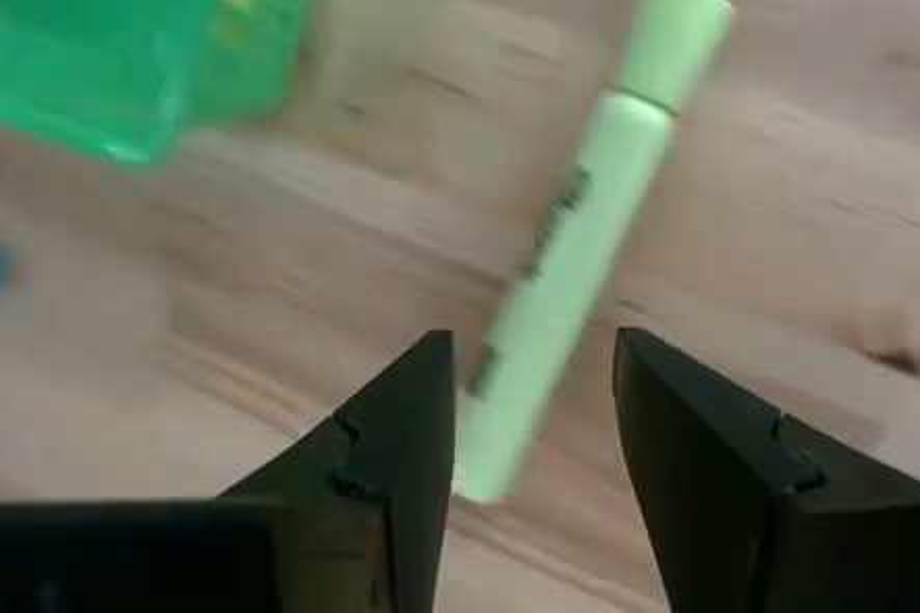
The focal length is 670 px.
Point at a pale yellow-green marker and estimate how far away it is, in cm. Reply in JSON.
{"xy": [580, 229], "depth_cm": 14.1}
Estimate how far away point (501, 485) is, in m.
0.149
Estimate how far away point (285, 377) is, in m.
0.176
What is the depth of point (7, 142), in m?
0.188
